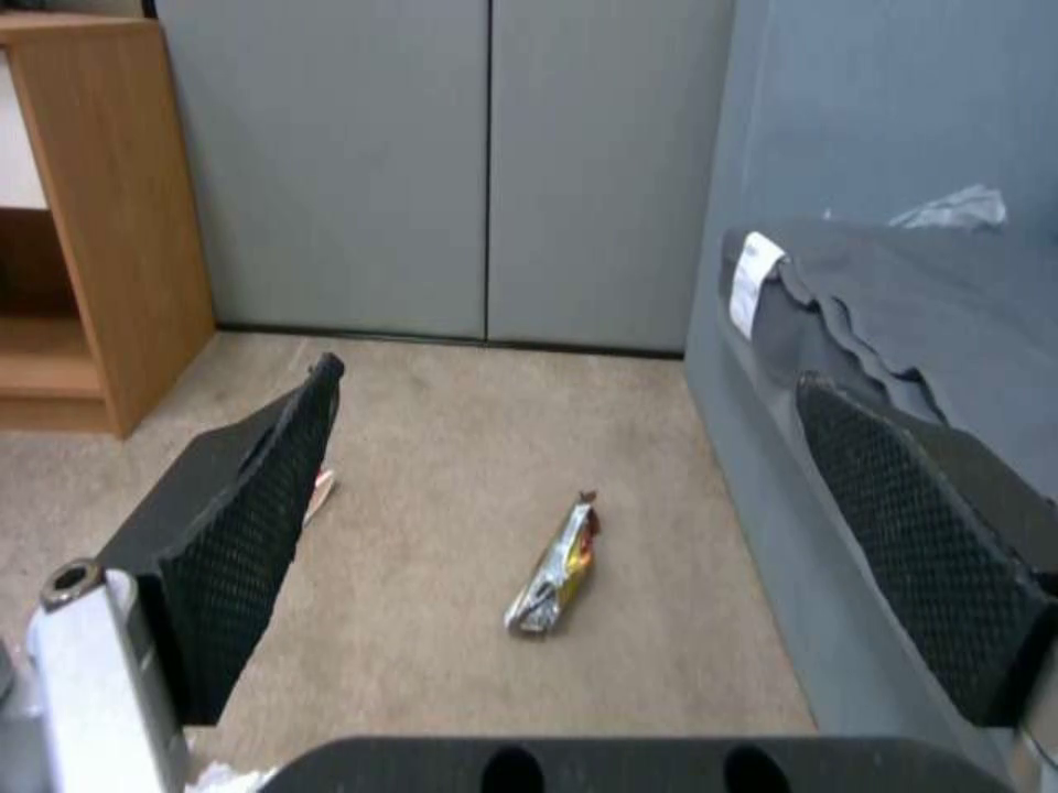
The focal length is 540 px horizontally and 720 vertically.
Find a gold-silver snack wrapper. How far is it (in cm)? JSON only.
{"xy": [560, 571], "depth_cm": 63.0}
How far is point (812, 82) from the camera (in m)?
0.742
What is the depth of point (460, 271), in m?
1.042
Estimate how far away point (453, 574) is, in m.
0.661
